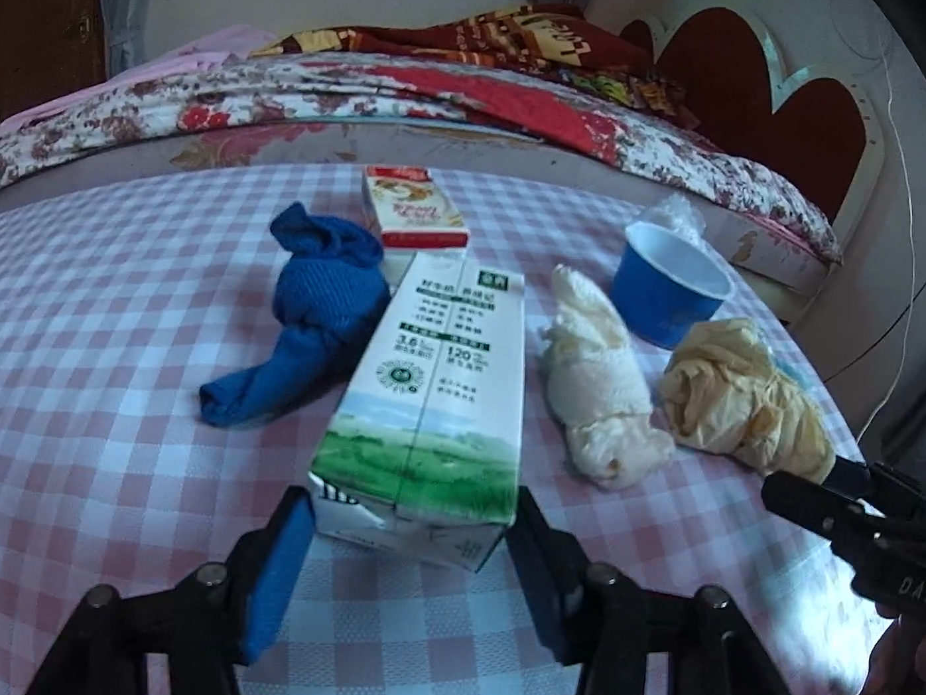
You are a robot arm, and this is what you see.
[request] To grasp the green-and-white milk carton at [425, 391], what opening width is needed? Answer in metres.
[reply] 0.054 metres
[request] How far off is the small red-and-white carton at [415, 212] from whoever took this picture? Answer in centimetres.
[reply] 21.8 centimetres
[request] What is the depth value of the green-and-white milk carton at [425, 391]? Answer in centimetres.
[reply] 12.4 centimetres
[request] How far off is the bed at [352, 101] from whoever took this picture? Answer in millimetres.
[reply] 363 millimetres
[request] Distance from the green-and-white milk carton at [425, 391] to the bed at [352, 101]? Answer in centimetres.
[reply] 40.6 centimetres
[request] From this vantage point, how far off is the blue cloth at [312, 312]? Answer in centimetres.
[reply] 15.5 centimetres
